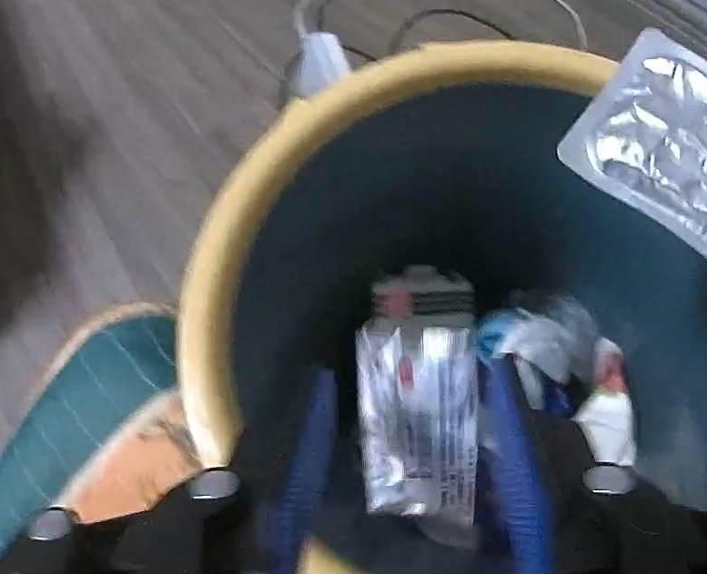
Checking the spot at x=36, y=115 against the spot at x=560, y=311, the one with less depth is the spot at x=560, y=311.
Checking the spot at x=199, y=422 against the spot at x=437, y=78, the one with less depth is the spot at x=199, y=422.
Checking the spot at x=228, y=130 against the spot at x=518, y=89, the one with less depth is the spot at x=518, y=89.
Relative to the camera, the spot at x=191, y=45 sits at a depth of 0.681 m.
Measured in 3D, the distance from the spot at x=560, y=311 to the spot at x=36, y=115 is 0.728 m.
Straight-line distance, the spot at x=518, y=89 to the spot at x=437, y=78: 0.040 m.
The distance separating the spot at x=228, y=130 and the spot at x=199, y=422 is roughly 0.475 m.
